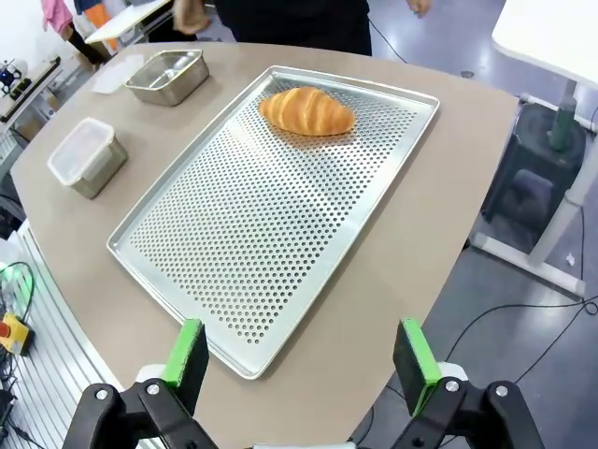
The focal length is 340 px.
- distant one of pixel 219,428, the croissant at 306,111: the croissant at 306,111
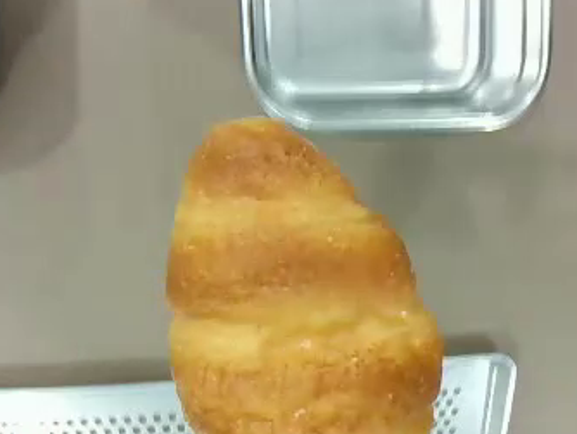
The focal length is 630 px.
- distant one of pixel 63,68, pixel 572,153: pixel 572,153
